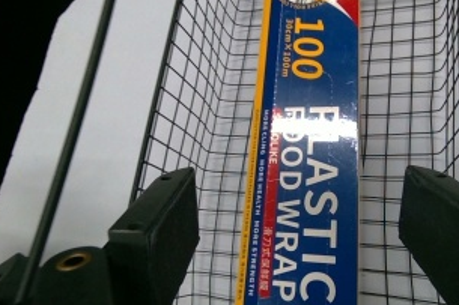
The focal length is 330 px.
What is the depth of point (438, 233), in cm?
7.7
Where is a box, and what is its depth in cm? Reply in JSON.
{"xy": [307, 172], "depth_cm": 14.3}
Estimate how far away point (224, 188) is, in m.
0.220
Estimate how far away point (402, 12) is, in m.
0.217
